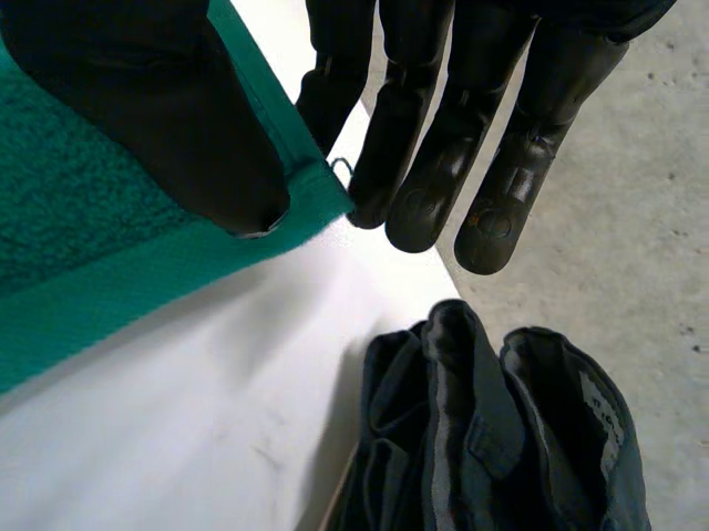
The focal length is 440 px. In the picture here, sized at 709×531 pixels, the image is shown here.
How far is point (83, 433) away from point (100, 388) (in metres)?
0.014

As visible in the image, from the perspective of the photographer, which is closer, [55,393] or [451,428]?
[55,393]

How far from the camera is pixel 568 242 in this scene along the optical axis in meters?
0.480

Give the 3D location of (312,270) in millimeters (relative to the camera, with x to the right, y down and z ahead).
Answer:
(-23, 5, 265)

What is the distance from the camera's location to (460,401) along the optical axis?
0.183 m

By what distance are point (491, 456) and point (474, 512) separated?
1.01 inches

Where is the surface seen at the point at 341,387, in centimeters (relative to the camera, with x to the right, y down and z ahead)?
(-0.5, 7.0, 24.3)

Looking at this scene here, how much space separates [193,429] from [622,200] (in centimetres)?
46.4

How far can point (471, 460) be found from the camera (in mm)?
160

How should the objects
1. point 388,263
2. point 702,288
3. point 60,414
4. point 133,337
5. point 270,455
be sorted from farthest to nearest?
point 702,288 > point 388,263 > point 270,455 > point 133,337 > point 60,414

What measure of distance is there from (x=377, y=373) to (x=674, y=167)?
0.398 meters

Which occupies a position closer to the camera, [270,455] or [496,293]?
[270,455]

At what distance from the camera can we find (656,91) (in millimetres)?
411

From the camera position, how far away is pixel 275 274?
232mm

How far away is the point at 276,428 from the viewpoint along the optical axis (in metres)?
0.190

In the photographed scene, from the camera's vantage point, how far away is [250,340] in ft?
0.650

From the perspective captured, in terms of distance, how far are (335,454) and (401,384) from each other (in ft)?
0.166

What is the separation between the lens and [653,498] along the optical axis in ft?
1.753

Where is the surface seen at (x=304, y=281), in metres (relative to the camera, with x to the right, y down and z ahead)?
(-0.027, 0.011, 0.253)

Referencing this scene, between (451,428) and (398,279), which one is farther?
(398,279)

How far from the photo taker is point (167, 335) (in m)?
0.163

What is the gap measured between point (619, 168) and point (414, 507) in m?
0.424

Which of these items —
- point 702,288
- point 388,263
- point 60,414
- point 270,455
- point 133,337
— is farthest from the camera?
point 702,288
